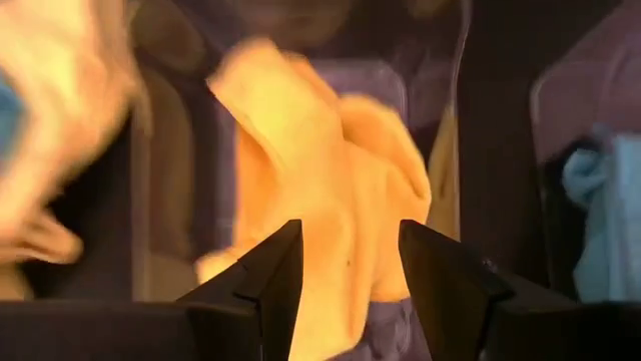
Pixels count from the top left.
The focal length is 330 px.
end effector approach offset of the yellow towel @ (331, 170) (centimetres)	7.6
